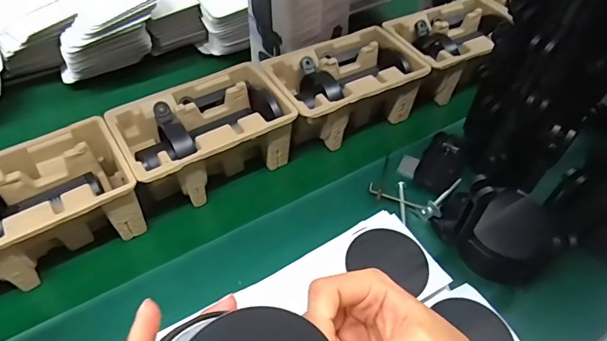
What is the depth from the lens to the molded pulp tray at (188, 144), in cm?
60.6
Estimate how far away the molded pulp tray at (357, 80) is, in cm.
67.9
